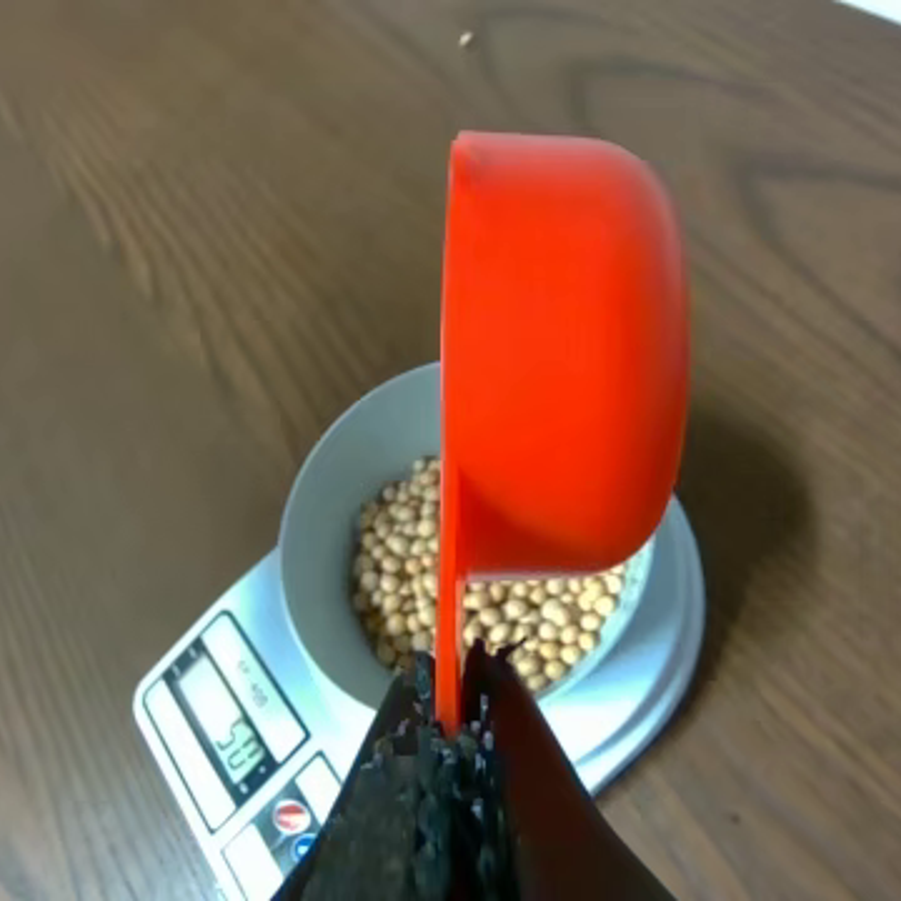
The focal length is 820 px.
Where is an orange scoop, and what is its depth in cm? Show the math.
Location: (566, 336)
Edges: (444, 432), (682, 436)
Size in the image = √((682 - 444)² + (436 - 432)²) = 238 px
Actual size ≈ 2.8 cm
Depth = focal length · actual size / size in the image = 820 · 2.8 / 238 = 9.6 cm
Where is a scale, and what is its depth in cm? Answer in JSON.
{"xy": [254, 729], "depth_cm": 31.3}
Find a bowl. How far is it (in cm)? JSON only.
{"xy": [381, 434], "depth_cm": 28.8}
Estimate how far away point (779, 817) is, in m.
0.26
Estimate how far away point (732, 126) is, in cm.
38.2
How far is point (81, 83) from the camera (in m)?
0.58
